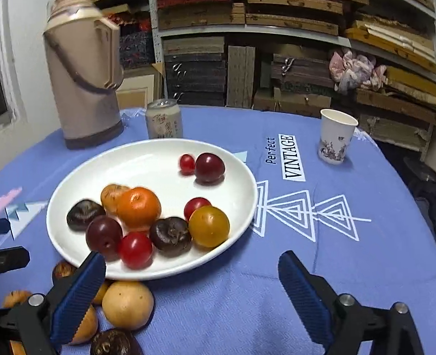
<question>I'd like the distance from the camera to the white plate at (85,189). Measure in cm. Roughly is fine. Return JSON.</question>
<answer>{"result_cm": 28}</answer>
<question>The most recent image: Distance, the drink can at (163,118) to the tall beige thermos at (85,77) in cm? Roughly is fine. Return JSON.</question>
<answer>{"result_cm": 20}</answer>
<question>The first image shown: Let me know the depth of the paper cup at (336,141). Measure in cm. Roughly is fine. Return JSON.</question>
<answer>{"result_cm": 34}</answer>
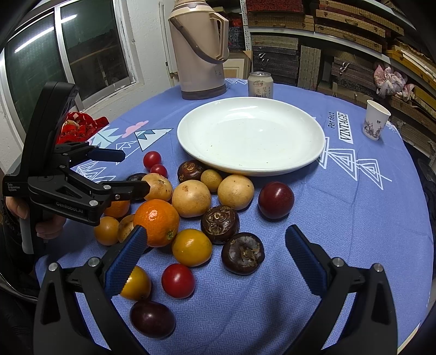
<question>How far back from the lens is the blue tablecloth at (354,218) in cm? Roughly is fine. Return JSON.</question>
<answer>{"result_cm": 16}</answer>
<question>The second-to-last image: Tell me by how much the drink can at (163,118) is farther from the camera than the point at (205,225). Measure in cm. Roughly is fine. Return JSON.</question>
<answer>{"result_cm": 17}</answer>
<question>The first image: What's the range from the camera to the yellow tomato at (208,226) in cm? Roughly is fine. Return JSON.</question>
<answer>{"result_cm": 19}</answer>
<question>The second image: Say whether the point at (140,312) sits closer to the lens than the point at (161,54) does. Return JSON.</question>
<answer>{"result": true}</answer>
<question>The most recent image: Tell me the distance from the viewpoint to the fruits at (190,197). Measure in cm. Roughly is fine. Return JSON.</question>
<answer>{"result_cm": 17}</answer>
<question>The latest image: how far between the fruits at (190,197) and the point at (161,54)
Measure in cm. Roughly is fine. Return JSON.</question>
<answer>{"result_cm": 161}</answer>
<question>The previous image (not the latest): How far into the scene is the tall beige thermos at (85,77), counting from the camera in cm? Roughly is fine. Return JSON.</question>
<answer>{"result_cm": 36}</answer>
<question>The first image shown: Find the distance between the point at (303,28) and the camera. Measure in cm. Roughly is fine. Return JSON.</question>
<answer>{"result_cm": 96}</answer>
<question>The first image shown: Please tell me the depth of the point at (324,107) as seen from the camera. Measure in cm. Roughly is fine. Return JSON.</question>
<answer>{"result_cm": 116}</answer>
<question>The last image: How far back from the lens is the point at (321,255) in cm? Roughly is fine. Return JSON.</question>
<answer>{"result_cm": 7}</answer>
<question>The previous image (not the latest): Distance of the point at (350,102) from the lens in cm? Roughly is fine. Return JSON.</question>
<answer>{"result_cm": 109}</answer>
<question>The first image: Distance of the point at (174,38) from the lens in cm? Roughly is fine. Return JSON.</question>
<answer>{"result_cm": 118}</answer>
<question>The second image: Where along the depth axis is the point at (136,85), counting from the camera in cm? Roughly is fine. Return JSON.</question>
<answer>{"result_cm": 119}</answer>
